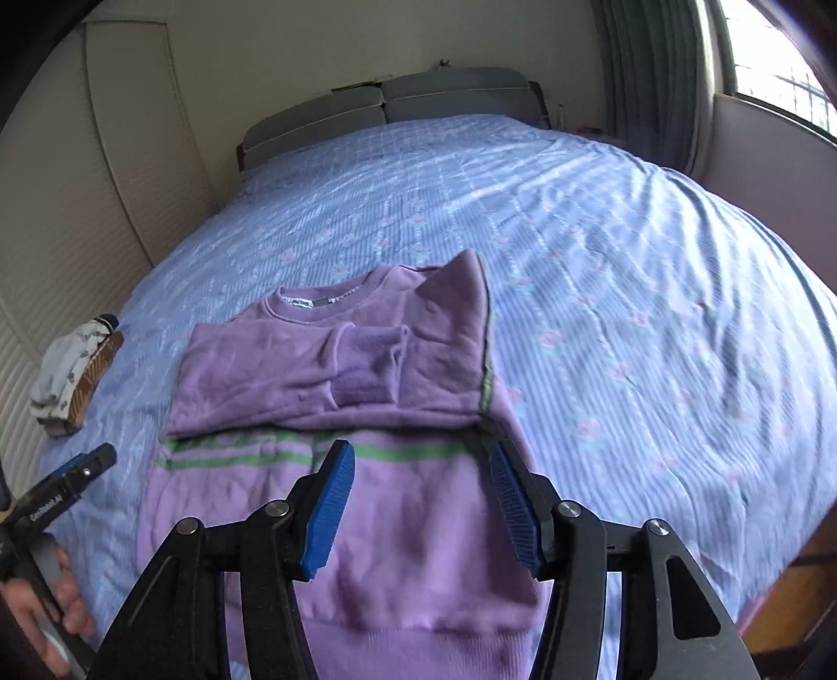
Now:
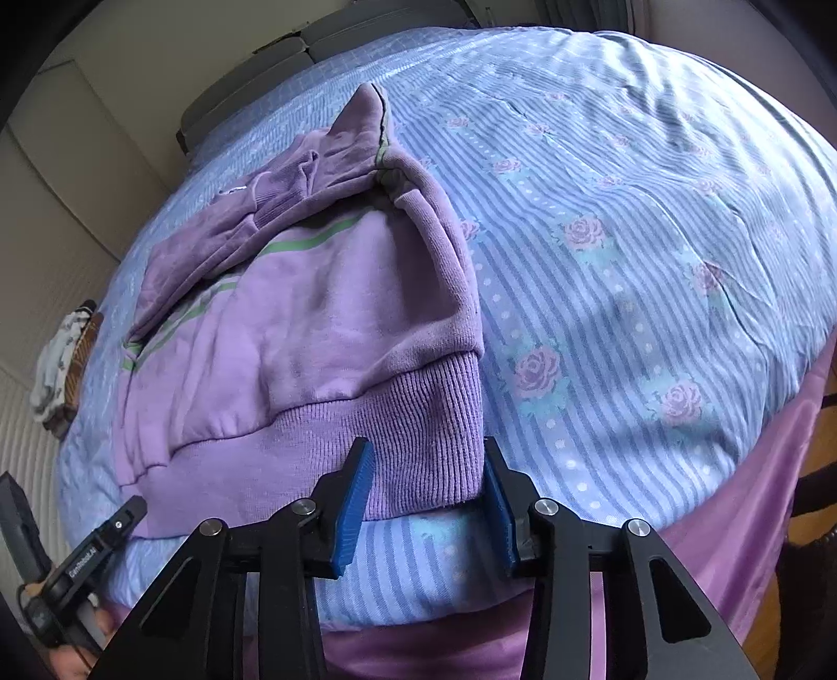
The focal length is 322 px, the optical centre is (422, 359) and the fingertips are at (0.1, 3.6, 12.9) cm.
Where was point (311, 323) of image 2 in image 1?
[406, 568]
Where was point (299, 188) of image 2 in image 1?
[389, 381]
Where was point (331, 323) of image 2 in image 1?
[427, 579]
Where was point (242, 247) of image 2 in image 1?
[316, 418]
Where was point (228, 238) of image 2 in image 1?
[301, 400]
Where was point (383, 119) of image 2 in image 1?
[487, 326]
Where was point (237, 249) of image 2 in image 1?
[310, 416]
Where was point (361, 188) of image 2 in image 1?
[459, 426]
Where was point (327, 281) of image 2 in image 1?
[422, 534]
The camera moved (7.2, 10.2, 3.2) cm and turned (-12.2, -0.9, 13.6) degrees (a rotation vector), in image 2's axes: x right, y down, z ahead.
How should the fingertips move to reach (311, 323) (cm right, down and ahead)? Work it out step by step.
Same point in image 1: (406, 568)
Lens distortion: too large to triangulate
Depth by eye ~ 14.7 cm
Right of the camera ~ -5.3 cm
Down from the camera ~ -1.7 cm
From the fingertips = (right, down, depth) - fingertips = (-5.3, -1.7, 14.7) - (0.1, 3.6, 12.9) = (-5.4, -5.3, 1.8) cm
Between the fingers? no
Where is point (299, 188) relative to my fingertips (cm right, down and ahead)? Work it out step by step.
Same point in image 1: (389, 381)
Lens distortion: too large to triangulate
Depth by eye ~ 20.8 cm
Right of the camera ~ -9.4 cm
Down from the camera ~ -13.1 cm
From the fingertips = (right, down, depth) - fingertips = (-9.4, -13.1, 20.8) - (0.1, 3.6, 12.9) = (-9.5, -16.7, 7.9) cm
Between the fingers? no
